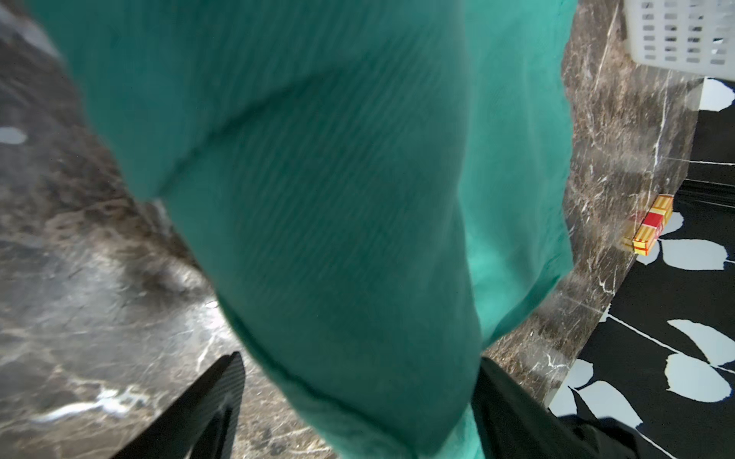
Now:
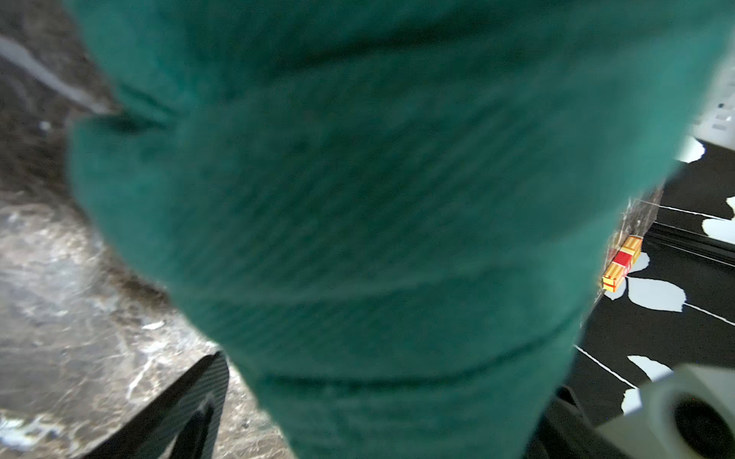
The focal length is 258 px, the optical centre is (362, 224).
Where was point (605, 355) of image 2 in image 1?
[642, 323]
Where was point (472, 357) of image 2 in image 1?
moved
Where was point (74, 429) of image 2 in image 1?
[157, 399]
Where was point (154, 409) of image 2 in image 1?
moved
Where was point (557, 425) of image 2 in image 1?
on the gripper
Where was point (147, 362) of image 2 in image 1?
[211, 337]
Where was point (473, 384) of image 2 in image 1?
moved
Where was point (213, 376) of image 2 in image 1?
on the gripper
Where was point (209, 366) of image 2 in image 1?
on the gripper
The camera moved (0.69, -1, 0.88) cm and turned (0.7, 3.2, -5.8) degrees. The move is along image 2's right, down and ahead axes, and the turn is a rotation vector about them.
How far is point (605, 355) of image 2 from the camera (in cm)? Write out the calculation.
Match in image 1: (642, 323)
Lens distortion: small
Without the rotation = (642, 323) rotated by (-0.7, -3.2, 5.8) degrees = (603, 347)
Parallax in y = 347 - 355 = -8 px, too small to triangulate
Depth by eye ≈ 54.4 cm
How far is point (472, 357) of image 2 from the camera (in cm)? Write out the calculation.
Match in image 1: it moved, so can't triangulate
Depth by eye ≈ 5.3 cm
